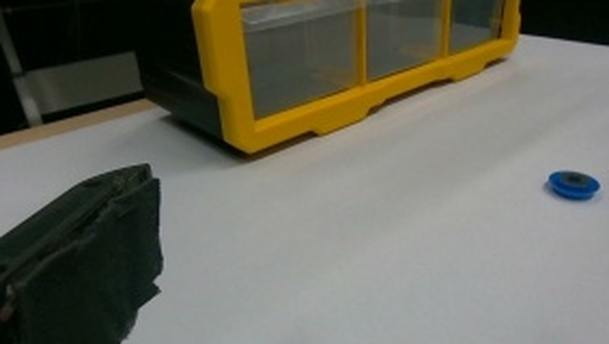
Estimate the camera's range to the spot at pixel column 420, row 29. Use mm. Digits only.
434
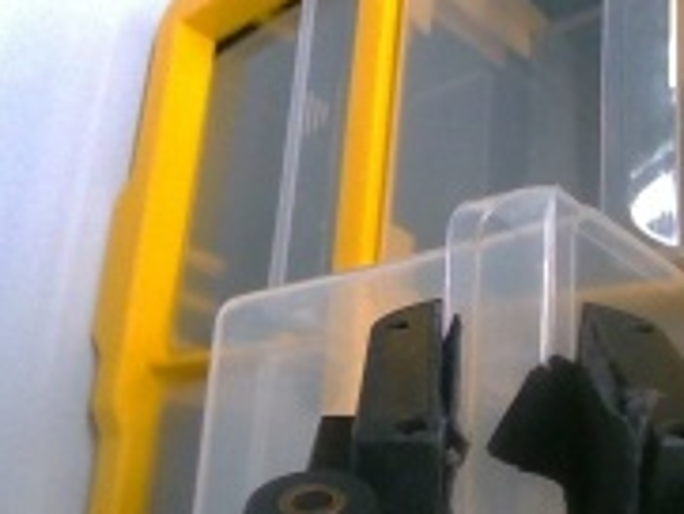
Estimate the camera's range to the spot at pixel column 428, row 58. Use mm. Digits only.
217
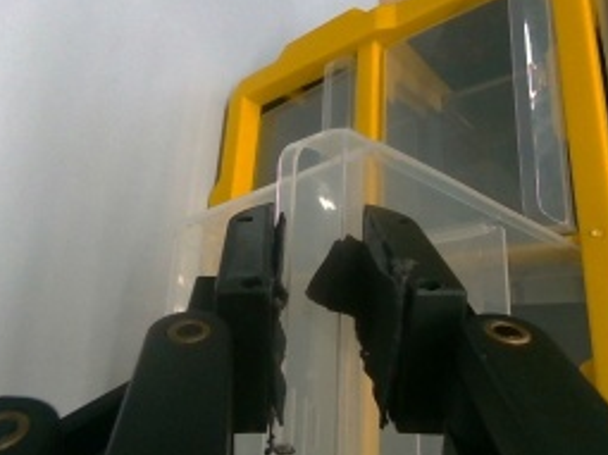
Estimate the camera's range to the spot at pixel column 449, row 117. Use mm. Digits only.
233
